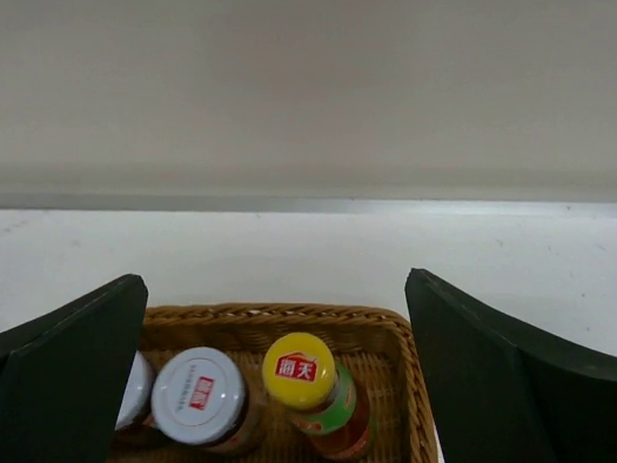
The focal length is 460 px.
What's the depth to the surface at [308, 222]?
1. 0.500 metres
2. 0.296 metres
1
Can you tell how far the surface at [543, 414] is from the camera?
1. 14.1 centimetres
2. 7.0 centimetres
2
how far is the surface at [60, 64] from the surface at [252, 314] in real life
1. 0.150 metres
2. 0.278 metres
2
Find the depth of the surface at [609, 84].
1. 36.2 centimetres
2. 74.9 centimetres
1
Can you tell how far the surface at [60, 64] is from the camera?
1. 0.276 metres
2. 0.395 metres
2
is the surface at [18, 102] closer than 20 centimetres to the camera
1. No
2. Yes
1
